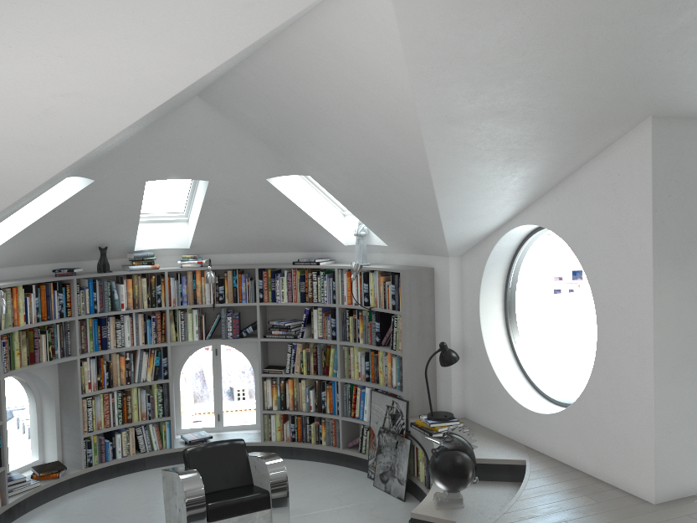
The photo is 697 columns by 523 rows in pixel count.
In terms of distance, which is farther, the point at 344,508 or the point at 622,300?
the point at 344,508

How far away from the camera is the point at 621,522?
448 cm

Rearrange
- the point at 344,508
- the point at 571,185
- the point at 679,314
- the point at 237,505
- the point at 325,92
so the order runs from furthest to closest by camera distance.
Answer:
the point at 344,508 > the point at 237,505 > the point at 571,185 > the point at 679,314 > the point at 325,92

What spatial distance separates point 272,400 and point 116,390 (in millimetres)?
1595

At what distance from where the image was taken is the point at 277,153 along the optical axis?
6.30m

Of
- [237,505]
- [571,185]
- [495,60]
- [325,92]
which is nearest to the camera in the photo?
[495,60]

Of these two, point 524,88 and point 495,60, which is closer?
point 495,60

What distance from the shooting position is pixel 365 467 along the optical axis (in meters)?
7.42

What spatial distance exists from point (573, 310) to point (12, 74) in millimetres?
22299

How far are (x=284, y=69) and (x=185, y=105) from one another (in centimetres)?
181

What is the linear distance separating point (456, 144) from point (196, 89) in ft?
5.20

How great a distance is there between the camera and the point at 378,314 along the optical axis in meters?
7.20

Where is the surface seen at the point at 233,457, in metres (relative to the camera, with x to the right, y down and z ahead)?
(-0.95, 1.62, 6.17)

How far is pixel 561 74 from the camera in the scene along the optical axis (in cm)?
387

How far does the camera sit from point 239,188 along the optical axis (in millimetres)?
7043

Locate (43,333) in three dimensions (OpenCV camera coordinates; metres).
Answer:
(-2.85, 0.67, 6.96)

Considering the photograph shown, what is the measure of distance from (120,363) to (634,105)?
5444 mm

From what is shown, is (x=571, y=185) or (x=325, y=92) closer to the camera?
(x=325, y=92)

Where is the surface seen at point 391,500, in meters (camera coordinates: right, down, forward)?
(0.38, 2.14, 6.69)

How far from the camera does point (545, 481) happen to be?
5.17 m

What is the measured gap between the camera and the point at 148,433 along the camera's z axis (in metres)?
7.73

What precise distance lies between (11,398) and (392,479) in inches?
900

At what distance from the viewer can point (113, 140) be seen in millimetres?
4131
